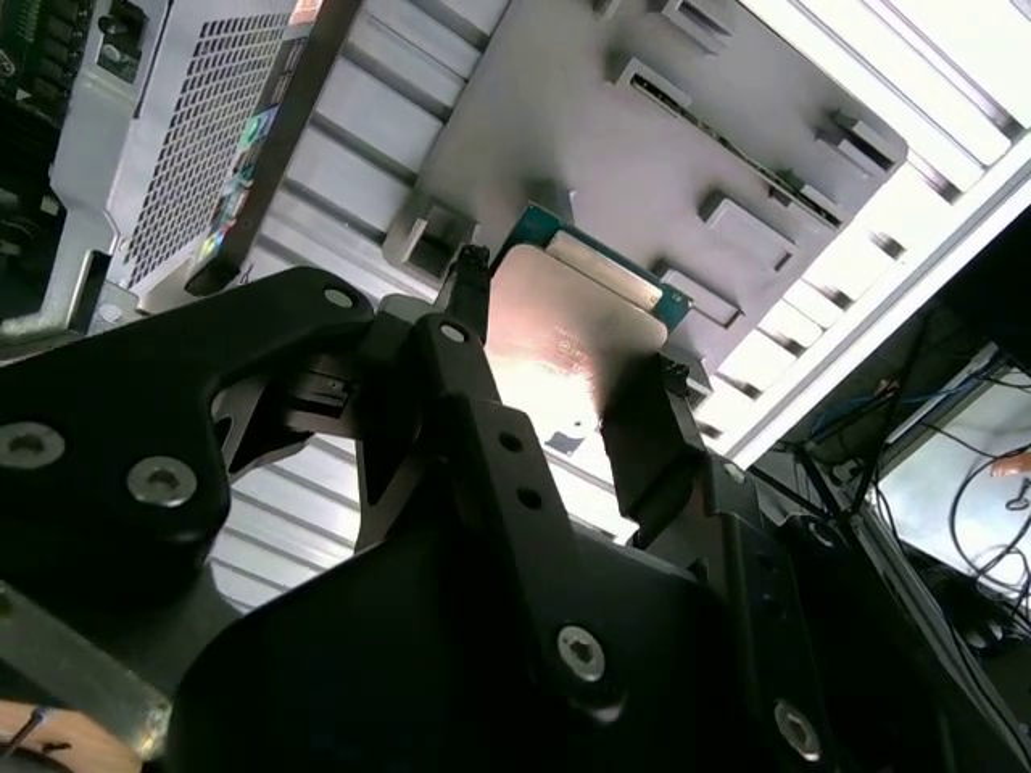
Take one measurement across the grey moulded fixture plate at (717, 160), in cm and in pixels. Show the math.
True size ≈ 21.7 cm
Opposite edges: (483, 55), (828, 243)
Size in pixels = √((828 − 483)² + (243 − 55)²) = 393 px
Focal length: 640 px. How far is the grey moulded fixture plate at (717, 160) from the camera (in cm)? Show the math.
Depth = focal length × true size ÷ size in pixels = 640 × 21.7 ÷ 393 = 35.3 cm
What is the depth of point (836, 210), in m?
0.33
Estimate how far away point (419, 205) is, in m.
0.36
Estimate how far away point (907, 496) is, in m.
1.41
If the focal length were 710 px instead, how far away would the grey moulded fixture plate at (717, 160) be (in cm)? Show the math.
Depth = focal length × true size ÷ size in pixels = 710 × 21.7 ÷ 393 = 39.2 cm
